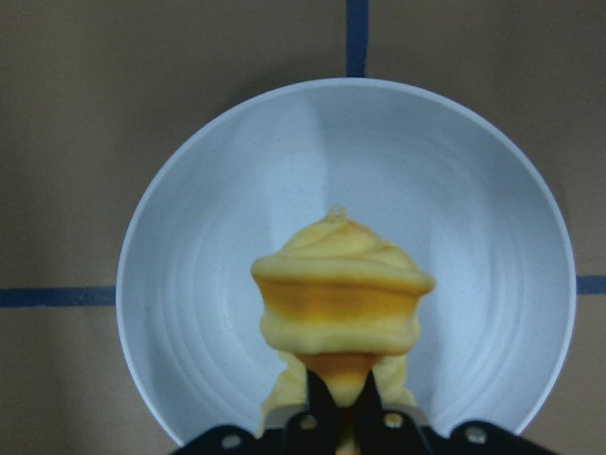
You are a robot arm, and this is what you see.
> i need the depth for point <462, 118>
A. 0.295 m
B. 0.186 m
B
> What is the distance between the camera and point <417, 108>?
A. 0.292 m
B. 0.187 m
B
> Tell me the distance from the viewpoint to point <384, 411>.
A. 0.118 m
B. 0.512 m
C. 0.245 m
A
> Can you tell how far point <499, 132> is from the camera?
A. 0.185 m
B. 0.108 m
A
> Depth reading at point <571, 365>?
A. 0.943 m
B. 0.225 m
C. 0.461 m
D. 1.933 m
B
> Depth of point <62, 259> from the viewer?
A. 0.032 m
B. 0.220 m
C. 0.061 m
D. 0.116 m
B
